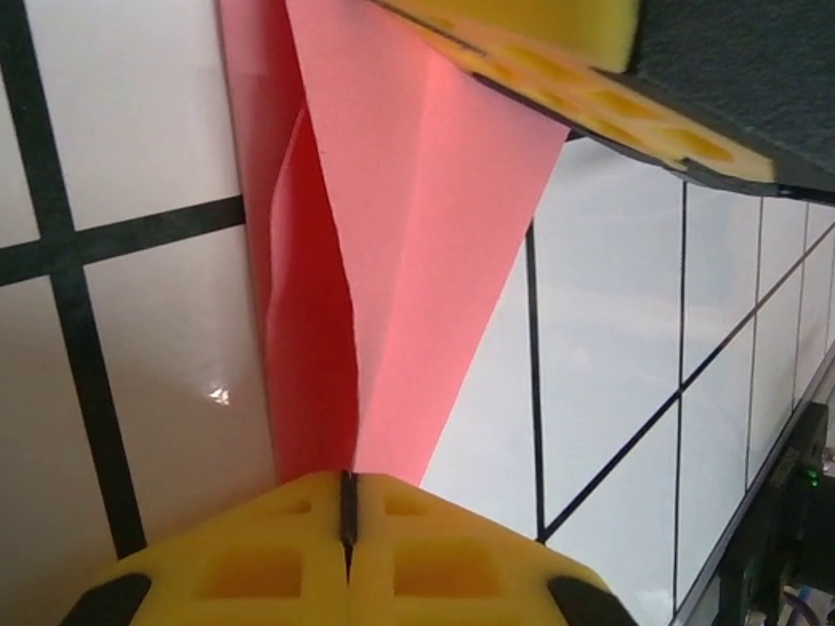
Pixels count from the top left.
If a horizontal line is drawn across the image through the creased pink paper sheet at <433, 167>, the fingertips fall below it.
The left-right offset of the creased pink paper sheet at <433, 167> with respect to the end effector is 1.5 centimetres right.
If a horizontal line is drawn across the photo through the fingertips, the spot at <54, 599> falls below it.
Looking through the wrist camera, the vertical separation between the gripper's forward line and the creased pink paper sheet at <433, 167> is 4.0 centimetres up.
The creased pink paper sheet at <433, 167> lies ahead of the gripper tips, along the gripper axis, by 3.8 centimetres.
